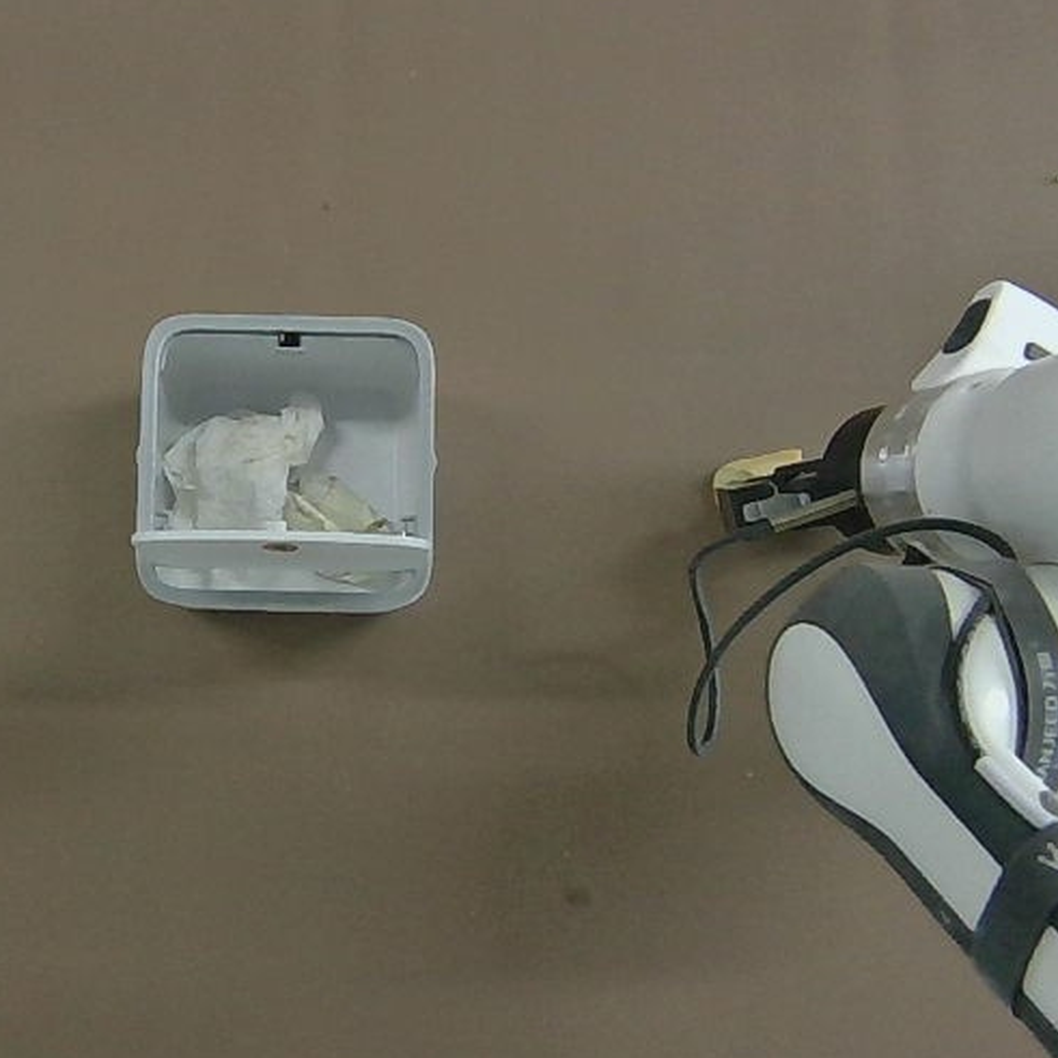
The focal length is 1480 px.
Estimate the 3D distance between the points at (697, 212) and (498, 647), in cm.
29.3
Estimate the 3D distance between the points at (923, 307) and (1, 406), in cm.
56.1
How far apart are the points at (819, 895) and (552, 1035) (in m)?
0.17
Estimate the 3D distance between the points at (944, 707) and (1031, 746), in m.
0.04
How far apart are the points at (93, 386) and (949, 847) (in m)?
0.55
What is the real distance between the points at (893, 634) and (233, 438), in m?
0.41
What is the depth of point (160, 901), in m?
0.85
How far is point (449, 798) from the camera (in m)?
0.86
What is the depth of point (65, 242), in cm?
89.8
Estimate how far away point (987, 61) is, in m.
0.93
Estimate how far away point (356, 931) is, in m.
0.85
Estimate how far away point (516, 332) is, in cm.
89.4
